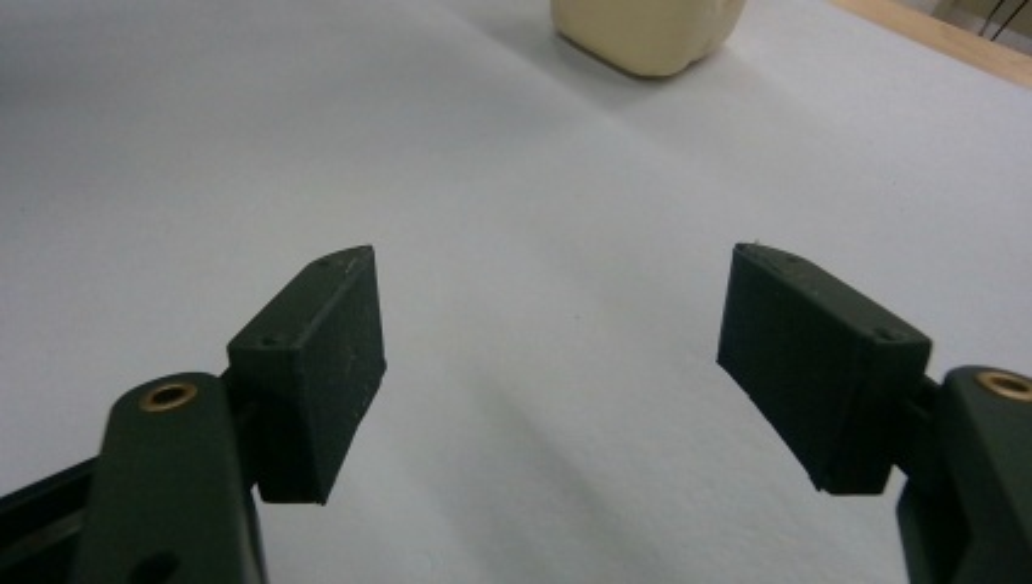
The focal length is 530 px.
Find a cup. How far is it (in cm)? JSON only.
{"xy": [646, 30], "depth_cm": 24.9}
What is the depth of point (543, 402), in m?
0.163
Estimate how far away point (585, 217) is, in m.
0.212
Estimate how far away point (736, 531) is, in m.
0.143
